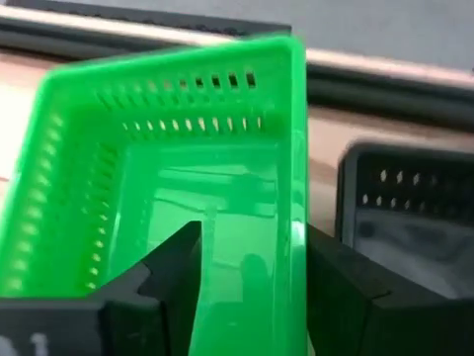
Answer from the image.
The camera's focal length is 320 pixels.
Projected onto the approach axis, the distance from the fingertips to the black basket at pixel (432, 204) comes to 5 centimetres.
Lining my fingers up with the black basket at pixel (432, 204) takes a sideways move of 10 centimetres to the right.
